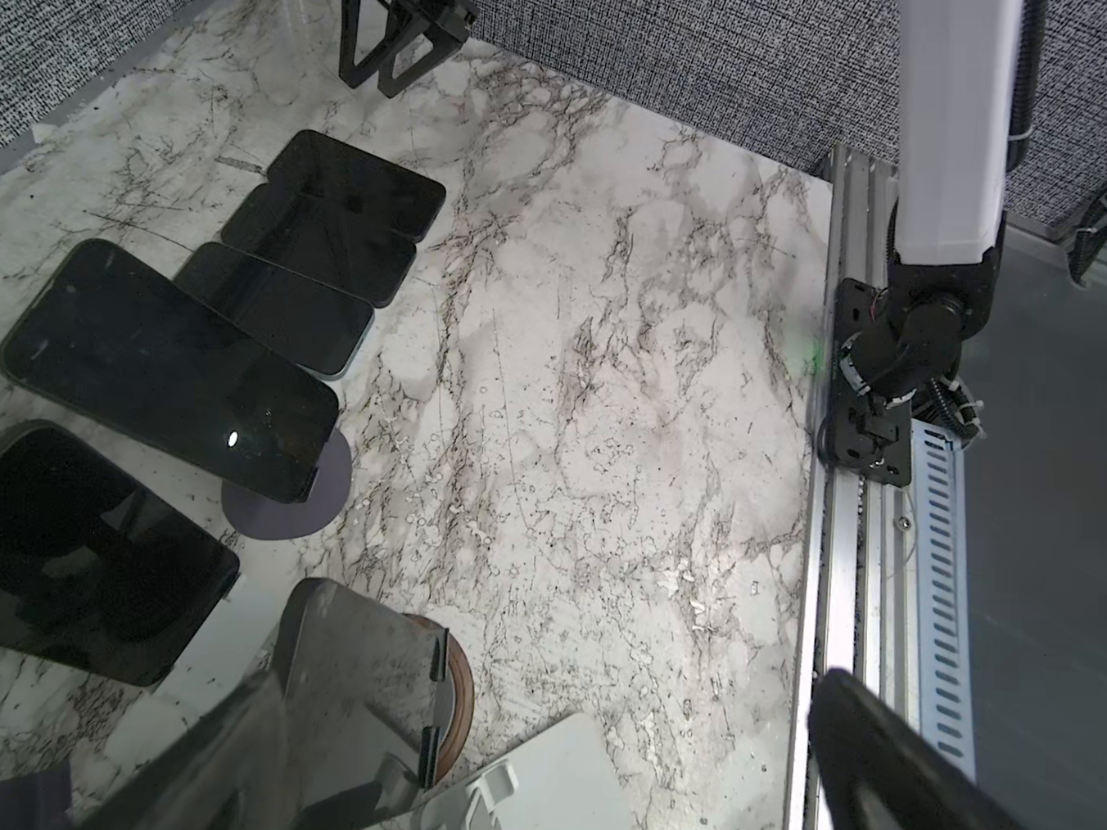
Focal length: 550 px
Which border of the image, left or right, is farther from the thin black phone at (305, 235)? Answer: Right
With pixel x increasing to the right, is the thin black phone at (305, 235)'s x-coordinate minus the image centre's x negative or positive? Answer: Negative
